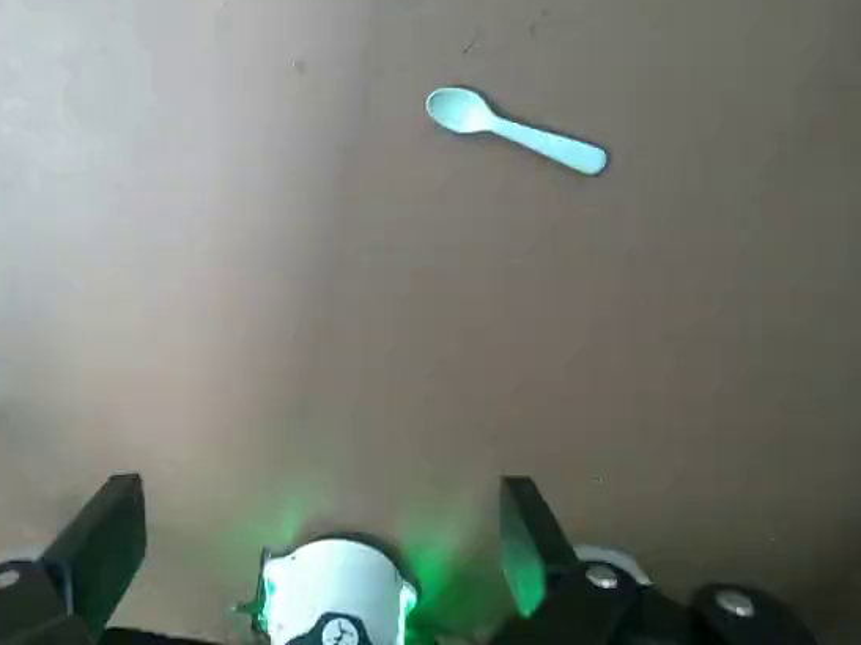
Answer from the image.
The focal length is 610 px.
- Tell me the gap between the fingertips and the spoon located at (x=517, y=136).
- ~41 centimeters
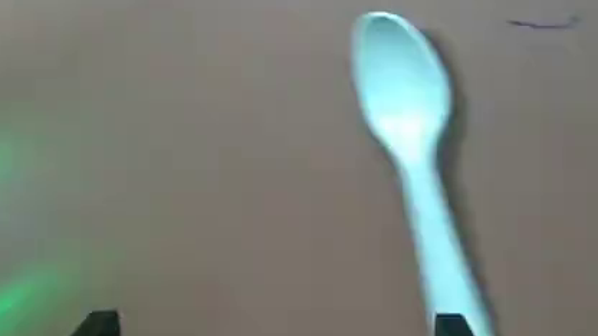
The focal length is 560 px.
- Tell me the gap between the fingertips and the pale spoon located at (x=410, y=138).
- ~8 centimeters
